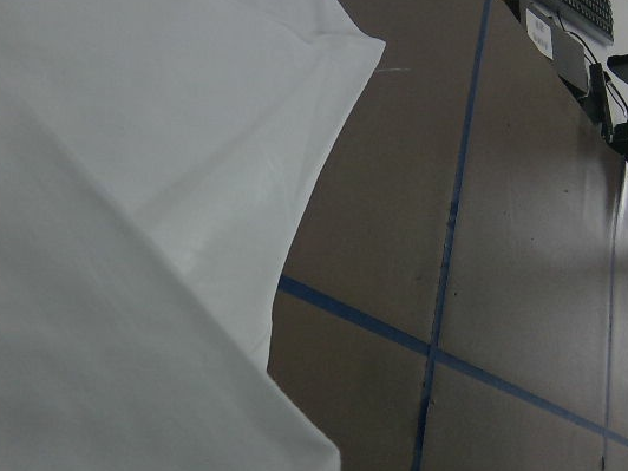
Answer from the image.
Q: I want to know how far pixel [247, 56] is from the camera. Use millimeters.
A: around 333 mm
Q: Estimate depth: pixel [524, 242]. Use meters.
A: around 0.587 m
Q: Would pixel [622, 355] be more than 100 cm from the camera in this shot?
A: no
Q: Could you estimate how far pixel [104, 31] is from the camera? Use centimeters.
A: around 26.9 cm
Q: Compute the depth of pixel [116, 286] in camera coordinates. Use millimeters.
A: around 237 mm
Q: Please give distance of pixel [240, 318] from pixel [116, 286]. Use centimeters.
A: around 8.2 cm
